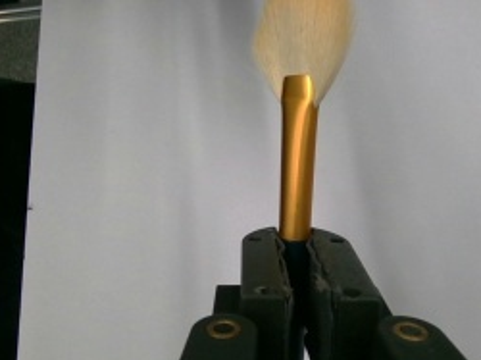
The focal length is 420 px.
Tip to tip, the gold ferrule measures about 1.4 inches.
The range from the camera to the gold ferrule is 3.6 inches.
